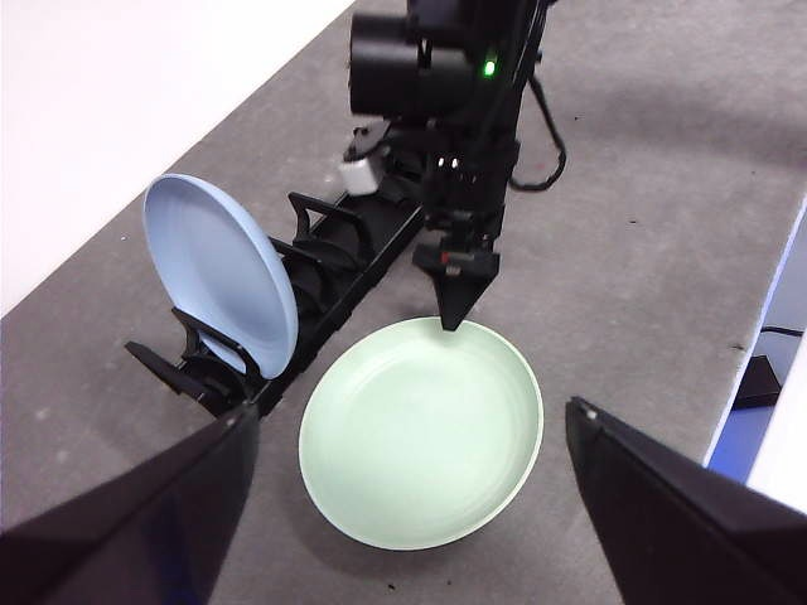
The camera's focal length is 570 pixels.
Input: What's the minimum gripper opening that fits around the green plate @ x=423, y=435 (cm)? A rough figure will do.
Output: about 20cm
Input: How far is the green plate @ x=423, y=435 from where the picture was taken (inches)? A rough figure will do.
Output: about 19in
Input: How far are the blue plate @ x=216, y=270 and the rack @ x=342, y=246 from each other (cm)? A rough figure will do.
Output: about 14cm
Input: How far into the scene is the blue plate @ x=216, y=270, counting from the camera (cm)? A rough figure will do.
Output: about 55cm
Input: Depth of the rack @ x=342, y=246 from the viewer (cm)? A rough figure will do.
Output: about 62cm
